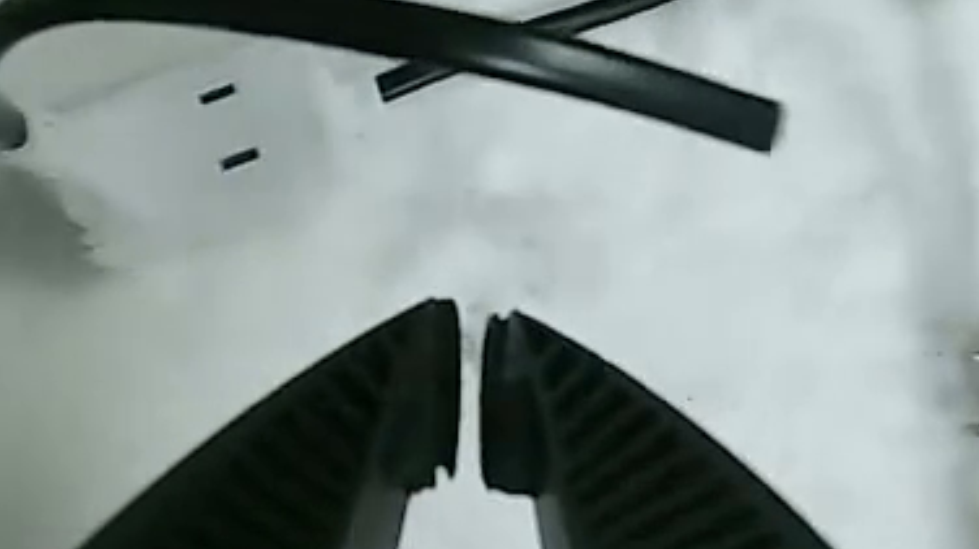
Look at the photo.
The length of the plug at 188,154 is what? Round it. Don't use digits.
Two inches

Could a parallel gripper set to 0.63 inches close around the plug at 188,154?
No

